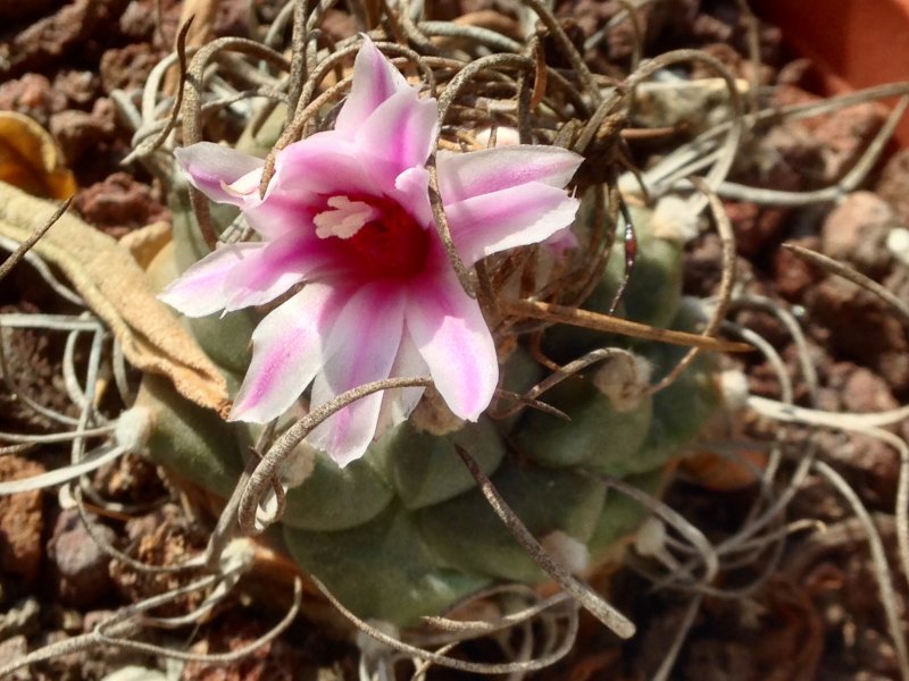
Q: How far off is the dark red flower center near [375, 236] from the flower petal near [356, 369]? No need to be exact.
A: approx. 9 mm
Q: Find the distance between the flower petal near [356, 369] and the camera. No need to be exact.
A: approx. 82 mm
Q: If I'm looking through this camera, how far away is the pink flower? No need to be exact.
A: approx. 86 mm
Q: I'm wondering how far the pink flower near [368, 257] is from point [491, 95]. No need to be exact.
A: approx. 18 mm
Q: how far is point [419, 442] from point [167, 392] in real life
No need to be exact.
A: approx. 19 mm
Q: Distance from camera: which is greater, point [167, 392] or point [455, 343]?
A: point [167, 392]
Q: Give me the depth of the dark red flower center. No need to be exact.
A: approx. 86 mm
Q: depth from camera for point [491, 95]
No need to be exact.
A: approx. 98 mm
